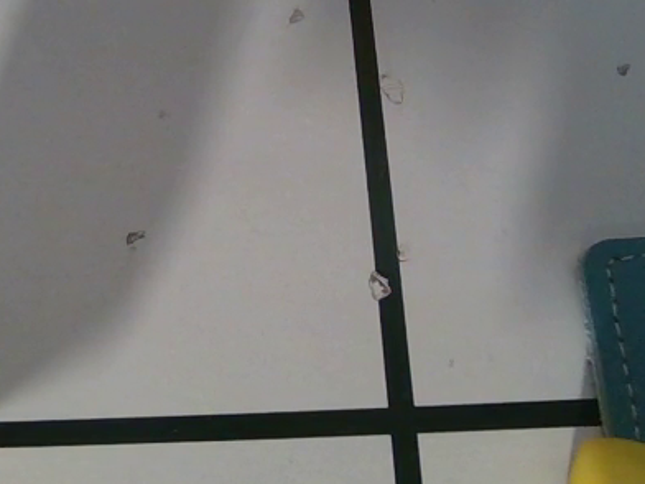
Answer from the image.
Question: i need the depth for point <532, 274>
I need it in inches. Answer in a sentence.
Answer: From the lens, point <532, 274> is about 4.3 inches away.

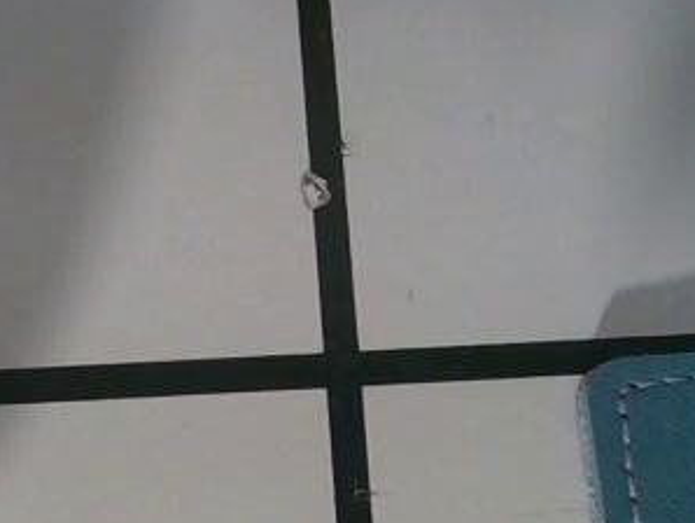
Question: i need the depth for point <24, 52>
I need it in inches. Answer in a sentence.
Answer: From the lens, point <24, 52> is about 4.3 inches away.

